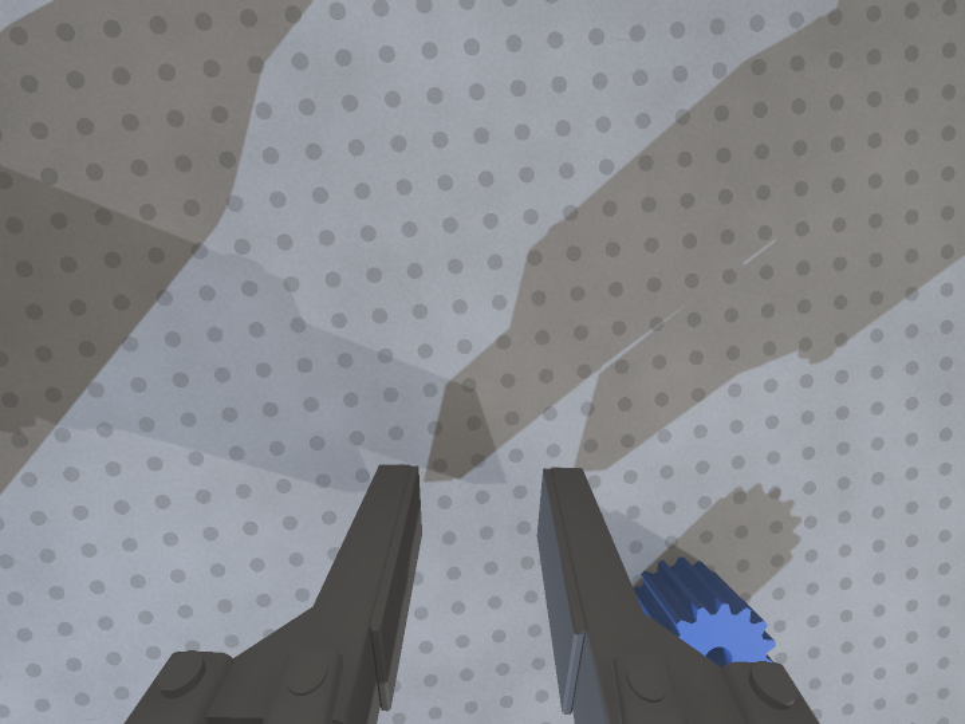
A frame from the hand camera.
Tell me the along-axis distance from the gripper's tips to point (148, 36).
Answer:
3.8 cm.
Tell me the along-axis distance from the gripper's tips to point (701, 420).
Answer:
2.0 cm.
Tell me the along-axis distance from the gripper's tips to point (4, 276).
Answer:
2.0 cm.
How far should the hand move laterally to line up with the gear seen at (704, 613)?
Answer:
Right 5.1 cm.
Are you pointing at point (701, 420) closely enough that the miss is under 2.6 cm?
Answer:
No.
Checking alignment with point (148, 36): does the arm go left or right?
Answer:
Left.
